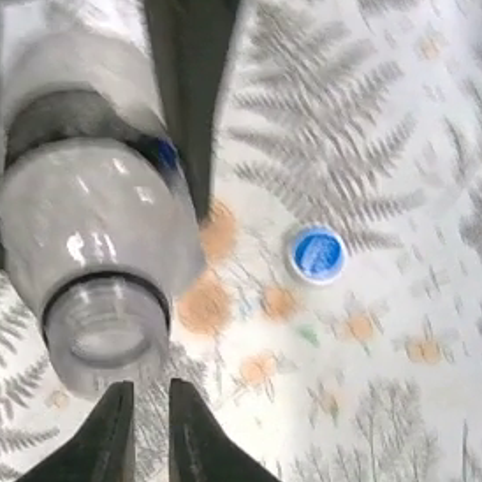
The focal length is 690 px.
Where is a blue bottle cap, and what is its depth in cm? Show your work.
Position in the image: (315, 250)
Edge pixels: (316, 226), (316, 284)
Span in pixels = 284 - 226 = 58 px
Physical span ≈ 3.0 cm
Depth = focal length · physical span / span in pixels = 690 · 3.0 / 58 = 35.7 cm
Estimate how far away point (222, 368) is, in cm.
36.1
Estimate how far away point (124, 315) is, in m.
0.15
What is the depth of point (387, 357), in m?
0.35
